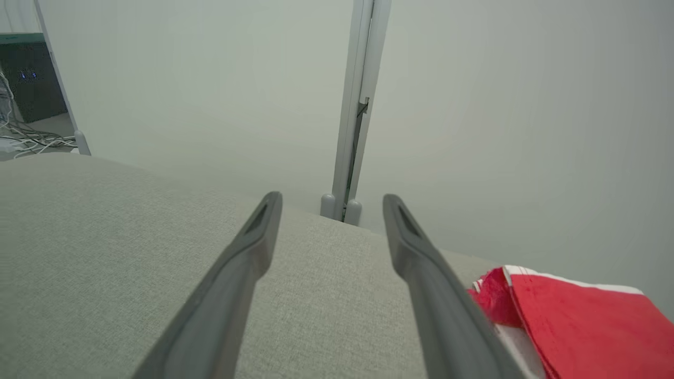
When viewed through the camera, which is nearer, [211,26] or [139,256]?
[139,256]

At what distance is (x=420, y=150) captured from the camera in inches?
22.72

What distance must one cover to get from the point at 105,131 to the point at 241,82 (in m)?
0.63

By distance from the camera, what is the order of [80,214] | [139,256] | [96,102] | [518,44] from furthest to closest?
[96,102] > [518,44] > [80,214] > [139,256]

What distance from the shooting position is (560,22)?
16.19 inches

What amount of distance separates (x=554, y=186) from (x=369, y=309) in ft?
1.66

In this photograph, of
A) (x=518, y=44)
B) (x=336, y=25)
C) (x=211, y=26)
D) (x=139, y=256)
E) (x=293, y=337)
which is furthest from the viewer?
(x=211, y=26)

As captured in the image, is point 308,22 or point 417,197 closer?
point 308,22

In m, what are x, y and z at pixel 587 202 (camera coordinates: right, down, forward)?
(0.517, 0.037, 0.513)

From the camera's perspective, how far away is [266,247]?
0.273ft

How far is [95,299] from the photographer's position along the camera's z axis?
229 millimetres

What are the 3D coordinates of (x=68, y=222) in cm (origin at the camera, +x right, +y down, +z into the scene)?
(-34.1, 4.8, 31.4)

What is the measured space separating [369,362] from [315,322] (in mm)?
58

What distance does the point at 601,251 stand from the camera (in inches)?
21.38

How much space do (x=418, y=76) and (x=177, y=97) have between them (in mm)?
645

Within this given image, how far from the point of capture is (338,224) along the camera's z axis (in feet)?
1.36

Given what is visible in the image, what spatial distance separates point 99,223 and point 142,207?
2.14 inches

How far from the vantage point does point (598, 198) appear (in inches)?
19.82

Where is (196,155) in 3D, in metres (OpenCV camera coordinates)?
(-0.432, -0.093, 0.792)

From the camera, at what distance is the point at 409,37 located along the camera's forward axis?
0.49 meters

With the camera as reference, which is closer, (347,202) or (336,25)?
(336,25)

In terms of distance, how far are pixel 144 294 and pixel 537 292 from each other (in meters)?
0.37

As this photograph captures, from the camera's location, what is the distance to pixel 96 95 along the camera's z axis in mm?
821
